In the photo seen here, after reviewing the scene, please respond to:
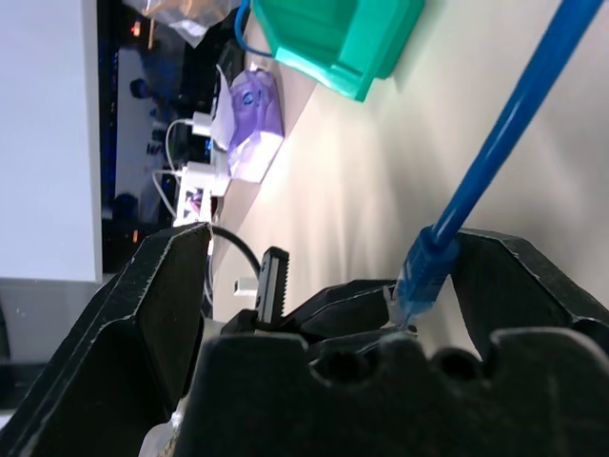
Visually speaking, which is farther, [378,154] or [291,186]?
[291,186]

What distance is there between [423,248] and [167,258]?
2.28 inches

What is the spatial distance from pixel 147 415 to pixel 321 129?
294 millimetres

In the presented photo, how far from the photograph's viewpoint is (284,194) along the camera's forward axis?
1.338ft

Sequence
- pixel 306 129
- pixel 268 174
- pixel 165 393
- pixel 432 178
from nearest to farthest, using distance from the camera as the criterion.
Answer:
pixel 165 393
pixel 432 178
pixel 306 129
pixel 268 174

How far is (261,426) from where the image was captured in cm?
3.9

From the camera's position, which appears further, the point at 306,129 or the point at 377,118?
the point at 306,129

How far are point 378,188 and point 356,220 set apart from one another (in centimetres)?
3.1

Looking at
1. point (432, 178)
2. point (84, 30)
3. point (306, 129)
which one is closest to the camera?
point (432, 178)

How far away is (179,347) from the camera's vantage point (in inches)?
2.91

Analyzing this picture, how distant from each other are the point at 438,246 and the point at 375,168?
0.16m

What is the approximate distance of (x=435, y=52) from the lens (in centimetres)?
20.0

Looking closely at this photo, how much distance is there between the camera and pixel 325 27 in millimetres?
293

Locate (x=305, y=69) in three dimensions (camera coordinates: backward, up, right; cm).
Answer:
(-24.1, 10.2, 0.5)

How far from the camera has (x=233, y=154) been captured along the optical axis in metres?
0.45

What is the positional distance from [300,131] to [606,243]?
0.982 ft

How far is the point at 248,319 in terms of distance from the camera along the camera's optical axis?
0.556 feet

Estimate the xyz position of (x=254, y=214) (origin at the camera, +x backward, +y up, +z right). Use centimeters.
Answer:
(-51.4, 1.9, -6.0)

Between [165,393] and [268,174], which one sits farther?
[268,174]

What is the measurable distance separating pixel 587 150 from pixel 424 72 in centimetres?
10.5

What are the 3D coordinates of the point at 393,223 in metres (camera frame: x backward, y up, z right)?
(-0.222, 0.003, 0.056)

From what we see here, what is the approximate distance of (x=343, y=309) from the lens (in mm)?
158

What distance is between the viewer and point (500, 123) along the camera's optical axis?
6.7cm
